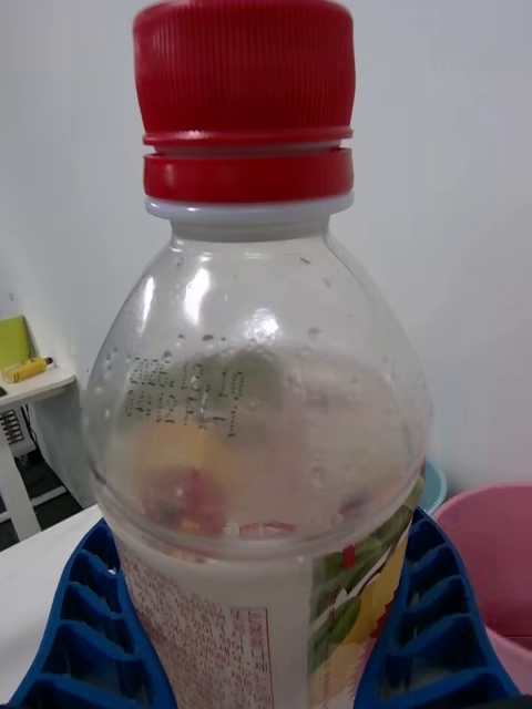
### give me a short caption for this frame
Bottle between blue gripper fingers

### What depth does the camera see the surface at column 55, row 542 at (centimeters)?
77.2 centimeters.

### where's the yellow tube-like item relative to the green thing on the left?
In front of it, on the white table

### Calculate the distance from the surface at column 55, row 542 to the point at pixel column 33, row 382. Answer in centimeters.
93.4 centimeters.

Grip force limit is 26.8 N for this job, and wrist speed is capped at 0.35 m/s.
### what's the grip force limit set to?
The grip force limit is 26.8 N.

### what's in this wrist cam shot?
A clear plastic bottle with a red cap and a printed label sits between blue gripper fingers, with a pale wall, a pink container and a white table behind it.

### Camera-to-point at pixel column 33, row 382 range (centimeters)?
155.5 centimeters.

